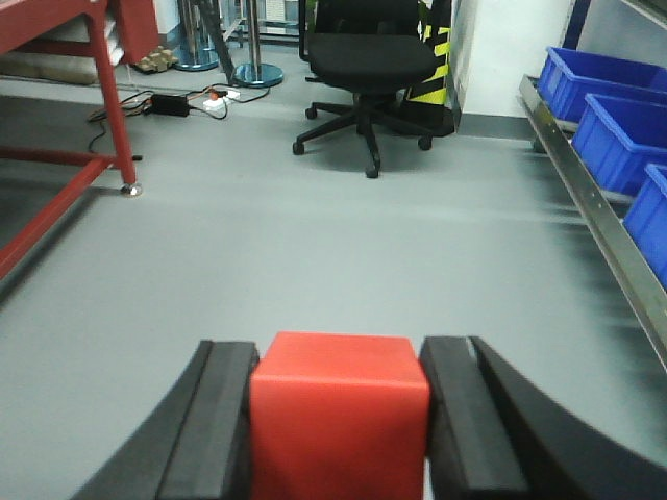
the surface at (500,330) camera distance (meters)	1.46
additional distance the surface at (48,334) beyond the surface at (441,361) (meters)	1.32
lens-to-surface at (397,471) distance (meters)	0.10
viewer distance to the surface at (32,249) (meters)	1.70
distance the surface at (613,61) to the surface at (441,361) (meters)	2.19
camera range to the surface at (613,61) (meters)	1.92
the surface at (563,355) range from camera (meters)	1.40
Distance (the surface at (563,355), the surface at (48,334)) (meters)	1.40
